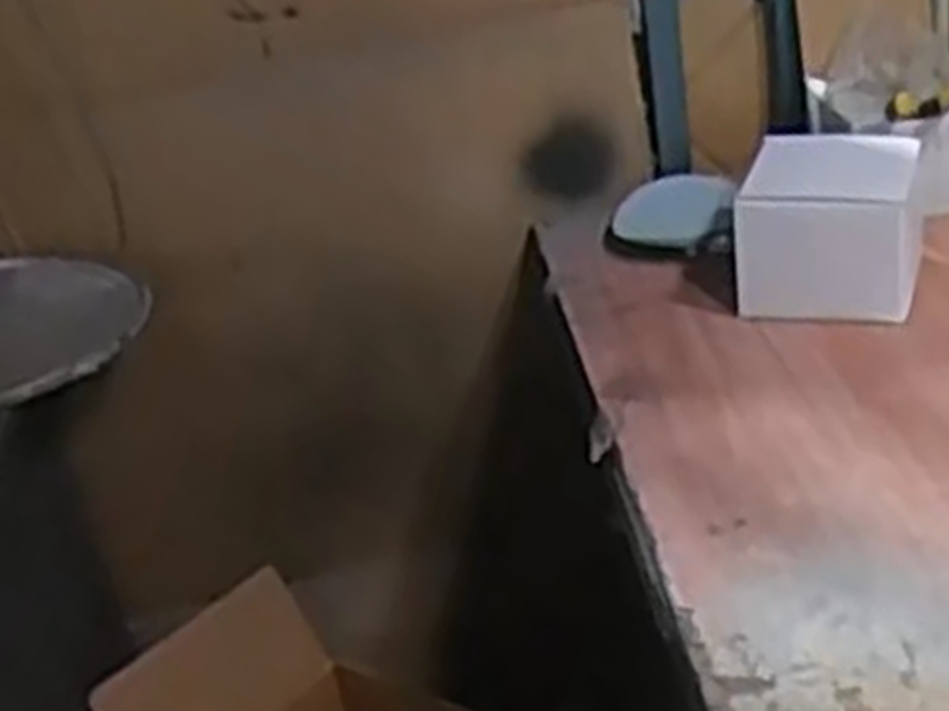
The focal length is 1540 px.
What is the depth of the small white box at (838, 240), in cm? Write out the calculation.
Endpoints: (733, 228), (922, 228)
Actual size ≈ 14.8 cm
Size in pixels = 922 − 733 = 189 px
Distance from the camera = focal length × actual size ÷ size in pixels = 1540 × 14.8 ÷ 189 = 120.6 cm
